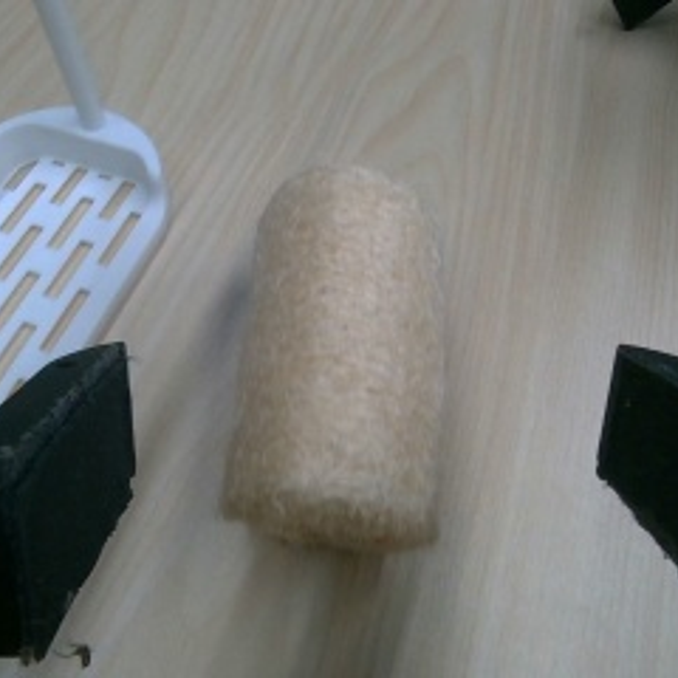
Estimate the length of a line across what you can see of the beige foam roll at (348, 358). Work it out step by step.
Actual span ≈ 4.5 cm
Edge pixels: (241, 353), (445, 364)
Span in pixels = √((445 − 241)² + (364 − 353)²) = 204 px
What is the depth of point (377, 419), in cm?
11.7
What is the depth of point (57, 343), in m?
0.175
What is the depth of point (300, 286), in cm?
13.2
